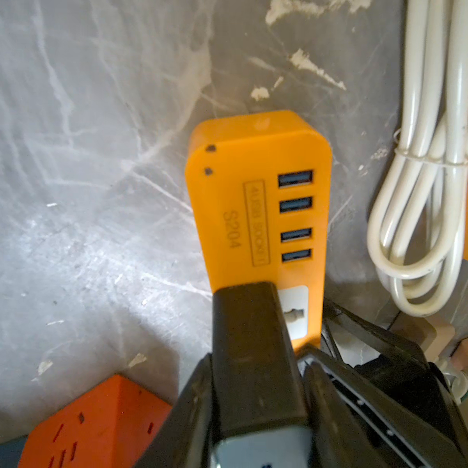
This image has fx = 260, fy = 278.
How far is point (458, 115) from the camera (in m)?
0.107
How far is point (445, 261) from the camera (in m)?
0.146
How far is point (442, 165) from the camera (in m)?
0.122
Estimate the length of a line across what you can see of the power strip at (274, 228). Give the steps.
Actual size: about 4.9 cm
Edge pixels: (196, 224), (326, 232)
Size in the image = sqrt((326 - 196)^2 + (232 - 224)^2) = 130 px
